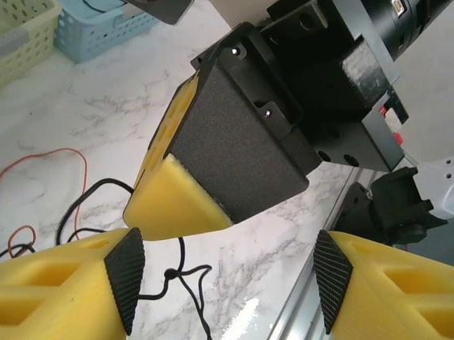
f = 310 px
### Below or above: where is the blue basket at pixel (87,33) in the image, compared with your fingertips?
Above

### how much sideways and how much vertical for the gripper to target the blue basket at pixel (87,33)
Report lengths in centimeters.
18.9 cm left; 1.3 cm up

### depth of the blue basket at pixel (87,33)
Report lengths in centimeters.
Approximately 39.7 cm

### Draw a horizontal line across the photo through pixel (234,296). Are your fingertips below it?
No

